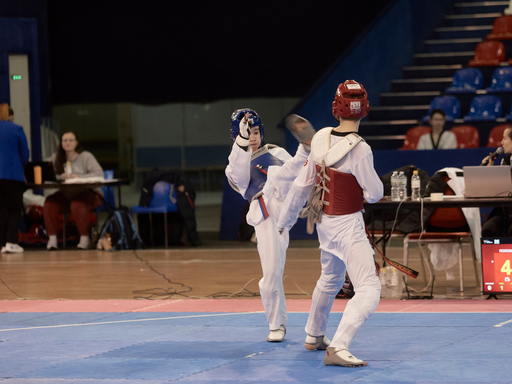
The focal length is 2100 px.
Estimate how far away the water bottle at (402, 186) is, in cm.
1565.0
